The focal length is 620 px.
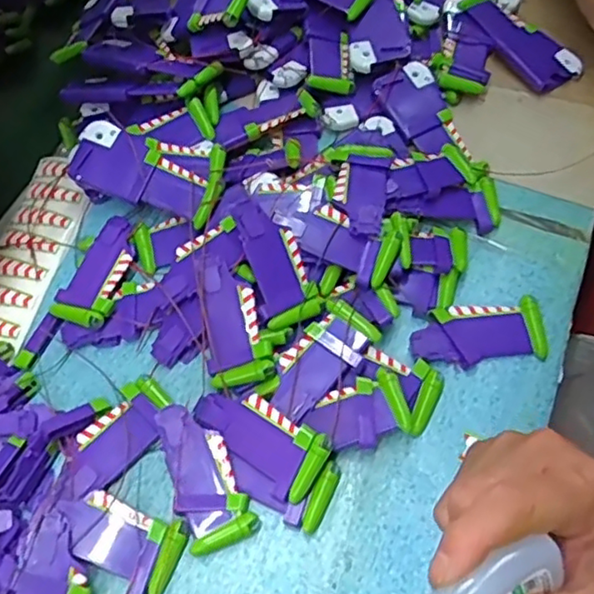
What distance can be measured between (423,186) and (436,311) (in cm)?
9.7

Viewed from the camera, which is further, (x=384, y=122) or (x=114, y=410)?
(x=384, y=122)

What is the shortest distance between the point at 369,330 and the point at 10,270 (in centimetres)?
27.8

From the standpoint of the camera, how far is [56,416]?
40.8 cm

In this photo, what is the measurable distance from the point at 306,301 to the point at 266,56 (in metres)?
0.233

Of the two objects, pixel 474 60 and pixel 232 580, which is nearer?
pixel 232 580

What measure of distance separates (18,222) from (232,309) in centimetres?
20.8

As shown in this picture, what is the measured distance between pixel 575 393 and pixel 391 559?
20.89 inches

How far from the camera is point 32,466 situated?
39.8cm

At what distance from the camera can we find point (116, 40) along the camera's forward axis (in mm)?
539

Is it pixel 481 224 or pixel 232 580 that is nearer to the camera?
pixel 232 580

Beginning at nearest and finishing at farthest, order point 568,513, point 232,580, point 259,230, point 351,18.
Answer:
point 568,513 → point 232,580 → point 259,230 → point 351,18

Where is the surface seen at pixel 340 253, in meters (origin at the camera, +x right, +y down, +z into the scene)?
(0.030, -0.031, 0.440)

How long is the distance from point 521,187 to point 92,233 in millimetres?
344

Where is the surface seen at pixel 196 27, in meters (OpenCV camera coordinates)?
(-0.087, -0.232, 0.520)

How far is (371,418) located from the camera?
1.309 feet

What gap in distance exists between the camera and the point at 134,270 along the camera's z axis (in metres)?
0.467

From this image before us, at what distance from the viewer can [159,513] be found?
15.79 inches

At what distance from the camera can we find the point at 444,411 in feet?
1.387

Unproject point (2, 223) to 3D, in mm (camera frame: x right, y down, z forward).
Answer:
(-241, -60, 499)

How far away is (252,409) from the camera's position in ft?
1.332

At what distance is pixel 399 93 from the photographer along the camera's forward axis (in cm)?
52.1

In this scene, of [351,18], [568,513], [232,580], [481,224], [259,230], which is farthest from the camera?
[351,18]
